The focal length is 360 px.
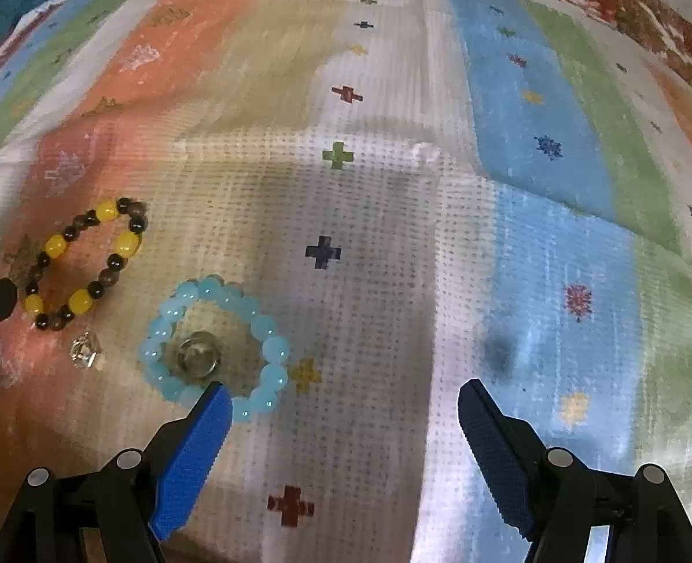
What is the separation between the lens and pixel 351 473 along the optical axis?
0.132 meters

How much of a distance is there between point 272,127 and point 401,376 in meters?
0.151

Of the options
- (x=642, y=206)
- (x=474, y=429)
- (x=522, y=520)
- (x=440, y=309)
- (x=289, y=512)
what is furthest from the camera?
(x=642, y=206)

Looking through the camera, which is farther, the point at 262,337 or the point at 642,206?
the point at 642,206

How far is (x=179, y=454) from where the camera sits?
7.4 cm

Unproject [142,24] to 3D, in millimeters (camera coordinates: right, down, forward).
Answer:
(-207, -264, 246)

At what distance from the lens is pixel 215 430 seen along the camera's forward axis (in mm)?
96

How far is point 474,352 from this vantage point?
6.03 inches

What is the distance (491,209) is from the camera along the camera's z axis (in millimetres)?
172

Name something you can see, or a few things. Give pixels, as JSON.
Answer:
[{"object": "small clear pendant", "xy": [85, 354]}]

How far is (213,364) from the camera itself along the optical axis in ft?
0.482

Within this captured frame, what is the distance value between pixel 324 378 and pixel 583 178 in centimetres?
21.5

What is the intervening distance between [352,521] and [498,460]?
7.9cm

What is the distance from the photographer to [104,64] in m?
0.225

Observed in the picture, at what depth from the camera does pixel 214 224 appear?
17.1cm

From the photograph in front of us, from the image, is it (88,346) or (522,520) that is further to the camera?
(88,346)

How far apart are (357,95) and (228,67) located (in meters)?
0.102

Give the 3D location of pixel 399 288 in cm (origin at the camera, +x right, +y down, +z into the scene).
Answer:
(2.4, 0.3, 16.1)
